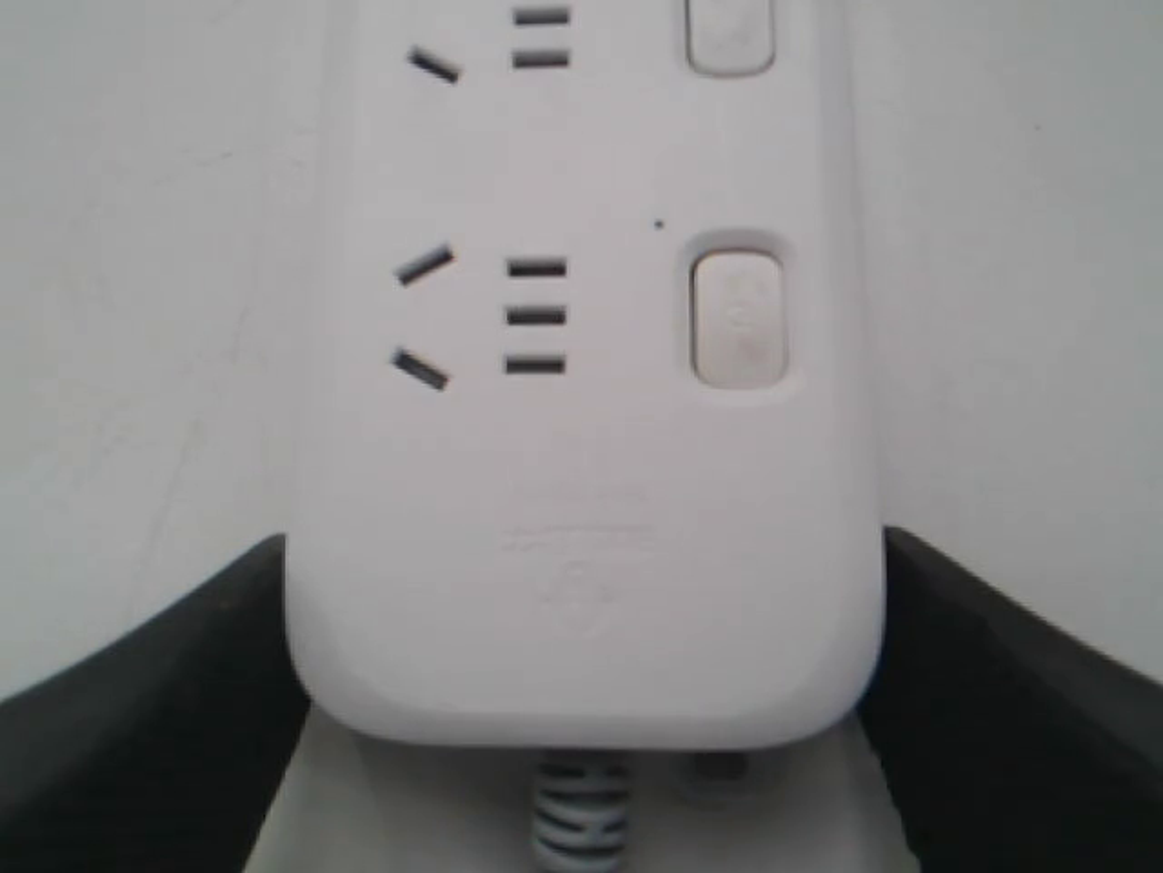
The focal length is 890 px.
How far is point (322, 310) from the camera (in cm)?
11.6
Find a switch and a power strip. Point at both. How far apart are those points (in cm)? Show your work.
Switch: pixel (736, 286), depth: about 11.1 cm
Power strip: pixel (587, 526), depth: about 10.5 cm
Gap across the image: about 3.4 cm
Depth gap = 11.1 - 10.5 = 0.6 cm
Straight-line distance = sqrt(gap across the image^2 + depth gap^2) = sqrt(3.4^2 + 0.6^2) = 3.5 cm
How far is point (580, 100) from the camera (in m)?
0.118
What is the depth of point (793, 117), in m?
0.116
